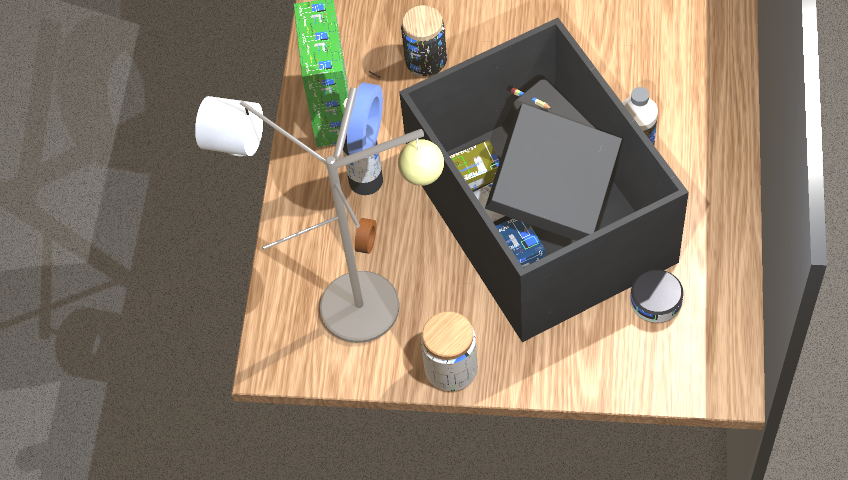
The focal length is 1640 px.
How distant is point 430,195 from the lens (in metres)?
2.818

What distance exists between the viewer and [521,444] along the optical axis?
3.257 metres

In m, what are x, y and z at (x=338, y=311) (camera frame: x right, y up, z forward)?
(-0.141, -0.118, 2.717)

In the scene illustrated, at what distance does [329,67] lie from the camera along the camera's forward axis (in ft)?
8.954

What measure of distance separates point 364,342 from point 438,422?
0.637 meters

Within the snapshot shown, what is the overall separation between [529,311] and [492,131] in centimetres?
42.4

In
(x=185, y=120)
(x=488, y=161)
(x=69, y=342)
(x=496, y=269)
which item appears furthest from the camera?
(x=185, y=120)

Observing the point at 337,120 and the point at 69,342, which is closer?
the point at 337,120

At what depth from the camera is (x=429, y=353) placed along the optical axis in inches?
100.82

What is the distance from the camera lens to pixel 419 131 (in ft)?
7.549

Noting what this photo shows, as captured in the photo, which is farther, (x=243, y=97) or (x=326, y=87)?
(x=243, y=97)

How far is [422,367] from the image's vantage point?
105.12 inches

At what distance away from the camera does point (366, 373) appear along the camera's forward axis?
2671mm

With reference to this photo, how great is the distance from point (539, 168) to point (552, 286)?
0.618 feet

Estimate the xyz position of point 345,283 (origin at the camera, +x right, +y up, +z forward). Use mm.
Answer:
(-131, -73, 2743)

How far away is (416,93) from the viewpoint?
8.836ft

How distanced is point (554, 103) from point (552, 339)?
0.389 m
